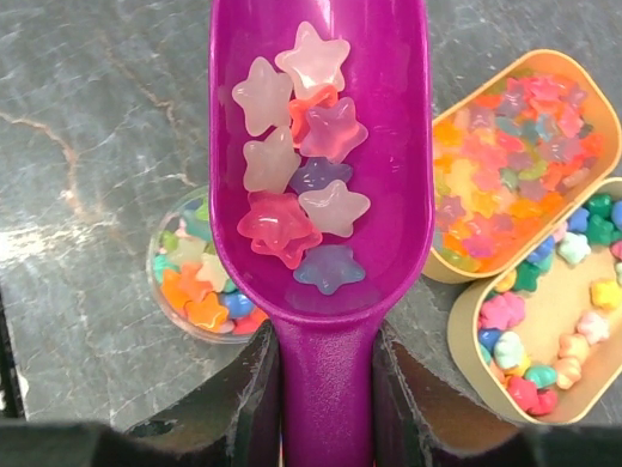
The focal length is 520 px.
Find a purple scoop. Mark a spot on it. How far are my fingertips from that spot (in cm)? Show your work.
Where the fingertips would meet: at (329, 329), depth: about 15.0 cm
Purple scoop: at (367, 12), depth: about 15.3 cm
Forward = object depth - fingertip depth = 15.3 - 15.0 = 0.3 cm
Right of the fingertips: about 1.1 cm
Down from the fingertips: about -9.3 cm
Total distance = sqrt(forward^2 + right^2 + down^2) = sqrt(0.3^2 + 1.1^2 + (-9.3)^2) = 9.4 cm
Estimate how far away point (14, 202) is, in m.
0.290
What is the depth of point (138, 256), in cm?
30.4
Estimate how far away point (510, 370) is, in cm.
33.5
